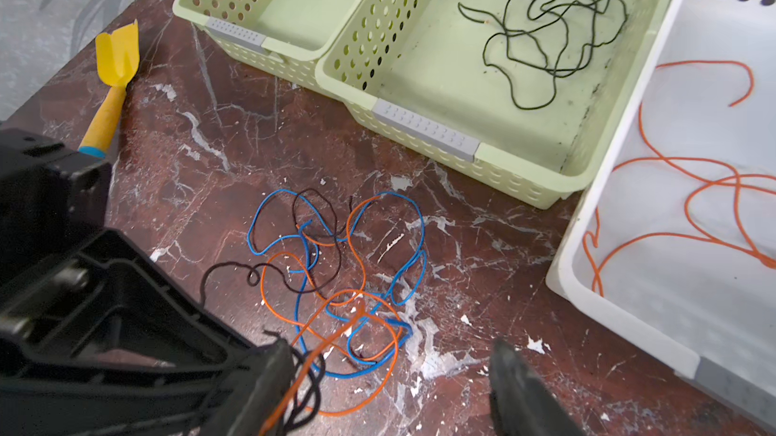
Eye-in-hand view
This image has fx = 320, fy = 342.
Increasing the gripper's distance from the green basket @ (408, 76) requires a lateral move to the left.
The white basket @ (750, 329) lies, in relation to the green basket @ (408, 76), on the right side of it in the image.
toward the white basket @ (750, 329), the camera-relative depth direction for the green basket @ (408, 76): closer
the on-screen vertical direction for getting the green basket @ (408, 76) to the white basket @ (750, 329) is down
